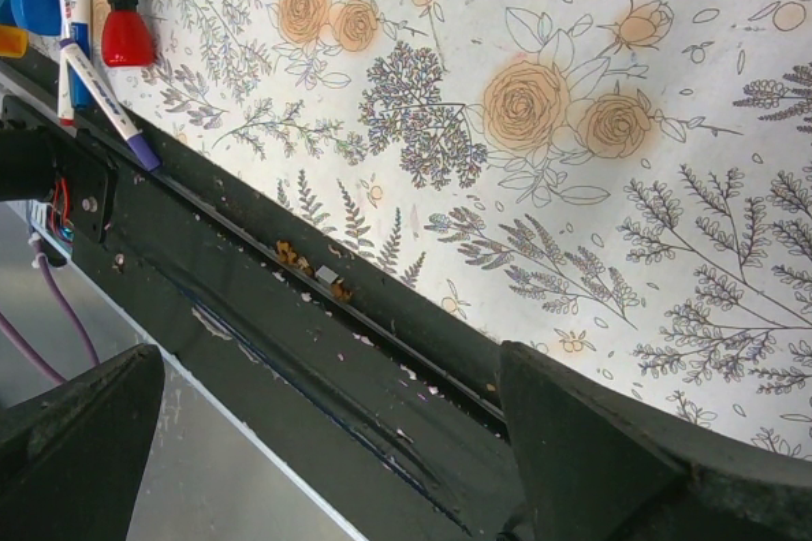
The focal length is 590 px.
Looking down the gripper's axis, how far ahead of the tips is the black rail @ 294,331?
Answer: 14.0 cm
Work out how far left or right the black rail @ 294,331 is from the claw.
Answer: left 2.4 cm
